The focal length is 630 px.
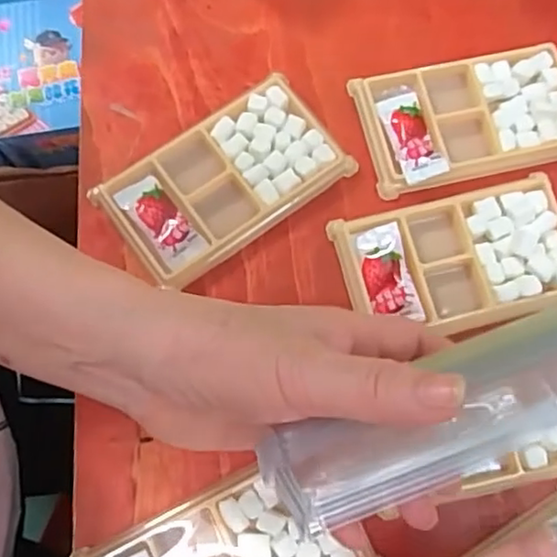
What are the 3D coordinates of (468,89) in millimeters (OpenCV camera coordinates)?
(118, -118, 386)

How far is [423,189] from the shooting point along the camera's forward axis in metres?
0.37

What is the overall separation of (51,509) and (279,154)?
1.202 feet

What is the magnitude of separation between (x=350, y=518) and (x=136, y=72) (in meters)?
0.28

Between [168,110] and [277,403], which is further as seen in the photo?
[168,110]

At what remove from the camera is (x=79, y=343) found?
10.00 inches

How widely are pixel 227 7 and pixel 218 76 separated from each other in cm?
5.1

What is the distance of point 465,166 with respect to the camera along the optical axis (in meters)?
0.37

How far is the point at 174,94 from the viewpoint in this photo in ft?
1.28

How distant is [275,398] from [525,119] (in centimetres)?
25.6

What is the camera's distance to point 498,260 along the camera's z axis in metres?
0.35

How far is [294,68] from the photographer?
397 millimetres

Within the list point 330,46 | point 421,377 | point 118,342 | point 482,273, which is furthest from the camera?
point 330,46

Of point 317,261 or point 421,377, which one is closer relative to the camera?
point 421,377

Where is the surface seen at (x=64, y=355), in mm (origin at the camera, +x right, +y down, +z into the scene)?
(-87, 31, 259)

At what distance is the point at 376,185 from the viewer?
0.38 meters

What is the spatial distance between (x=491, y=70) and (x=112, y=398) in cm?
29.9

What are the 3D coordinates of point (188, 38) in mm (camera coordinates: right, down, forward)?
(-57, -152, 394)

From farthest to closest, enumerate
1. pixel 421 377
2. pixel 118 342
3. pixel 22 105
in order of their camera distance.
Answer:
pixel 22 105, pixel 118 342, pixel 421 377

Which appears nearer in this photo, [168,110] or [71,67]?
[168,110]

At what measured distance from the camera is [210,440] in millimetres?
268

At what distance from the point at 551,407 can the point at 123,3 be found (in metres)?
0.35

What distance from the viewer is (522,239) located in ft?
1.15
